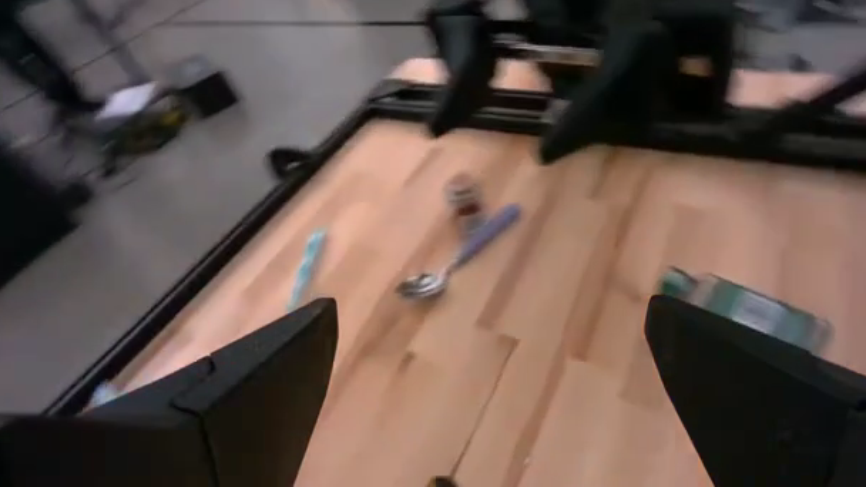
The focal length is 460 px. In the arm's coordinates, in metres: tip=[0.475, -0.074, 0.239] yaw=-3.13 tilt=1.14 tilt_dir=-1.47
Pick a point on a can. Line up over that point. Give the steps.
Can: pixel (744, 305)
Spot straight below the gripper: below the picture
Gap right in the picture ≈ 0.158 m
Gap up in the picture ≈ 0.130 m
Picture right, in the arm's axes = (cos(yaw), sin(yaw)) = (cos(-3.13), sin(-3.13)) = (-1.000, -0.012)
Picture up, in the arm's axes = (-sin(yaw), cos(yaw)) = (0.012, -1.000)
Move = gap right · picture right + gap up · picture up = 0.158 · (-1.000, -0.012) + 0.130 · (0.012, -1.000) = (-0.156, -0.132) m
Target = tip + move = (0.475, -0.074) + (-0.156, -0.132) = (0.319, -0.206) m
Length of the move = √((-0.156)² + (-0.132)²) = 0.204 m
Already lined up (within 0.02 m)? 0.204 ≥ 0.02, so no
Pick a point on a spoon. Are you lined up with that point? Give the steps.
Spoon: pixel (483, 235)
Spot straight below the gripper: below the picture
Gap right in the picture ≈ -0.028 m
Gap up in the picture ≈ 0.273 m
Picture right, in the arm's axes = (cos(yaw), sin(yaw)) = (cos(-3.13), sin(-3.13)) = (-1.000, -0.012)
Picture up, in the arm's axes = (-sin(yaw), cos(yaw)) = (0.012, -1.000)
Move = gap right · picture right + gap up · picture up = -0.028 · (-1.000, -0.012) + 0.273 · (0.012, -1.000) = (0.031, -0.273) m
Target = tip + move = (0.475, -0.074) + (0.031, -0.273) = (0.506, -0.347) m
Length of the move = √(0.031² + (-0.273)²) = 0.275 m
Lined up (within 0.02 m)? 0.275 ≥ 0.02, so no
